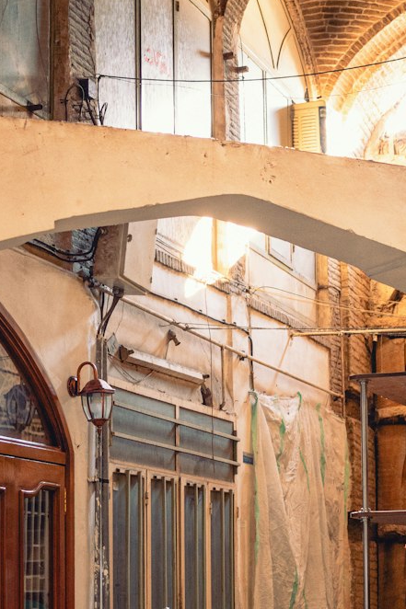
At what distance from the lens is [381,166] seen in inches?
234

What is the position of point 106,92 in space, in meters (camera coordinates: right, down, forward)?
(-0.69, -1.51, 10.08)

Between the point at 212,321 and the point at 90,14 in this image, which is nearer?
the point at 90,14

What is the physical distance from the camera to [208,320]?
11804mm

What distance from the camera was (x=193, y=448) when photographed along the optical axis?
11.3 metres

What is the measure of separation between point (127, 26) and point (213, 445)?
3.51 metres

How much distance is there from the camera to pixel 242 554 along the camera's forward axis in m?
12.2

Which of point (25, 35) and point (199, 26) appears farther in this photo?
point (199, 26)

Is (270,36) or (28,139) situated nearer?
(28,139)

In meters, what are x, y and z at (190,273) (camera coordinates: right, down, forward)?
(-0.10, -0.25, 11.41)

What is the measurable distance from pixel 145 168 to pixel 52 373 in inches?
134

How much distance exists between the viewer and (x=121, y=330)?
10054 mm

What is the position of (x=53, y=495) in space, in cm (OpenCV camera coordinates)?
(-94, 121, 891)

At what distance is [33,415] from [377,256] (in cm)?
337

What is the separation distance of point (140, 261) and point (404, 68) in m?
6.65

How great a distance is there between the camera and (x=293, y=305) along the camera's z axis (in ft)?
46.8

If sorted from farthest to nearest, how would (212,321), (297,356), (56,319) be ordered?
(297,356), (212,321), (56,319)

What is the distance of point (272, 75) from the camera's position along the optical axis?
46.4ft

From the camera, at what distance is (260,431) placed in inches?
495

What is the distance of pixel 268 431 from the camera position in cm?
1274

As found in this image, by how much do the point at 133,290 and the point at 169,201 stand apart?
429 cm

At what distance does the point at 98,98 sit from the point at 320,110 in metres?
5.34

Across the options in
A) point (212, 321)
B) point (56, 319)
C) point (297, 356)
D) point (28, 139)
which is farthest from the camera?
point (297, 356)
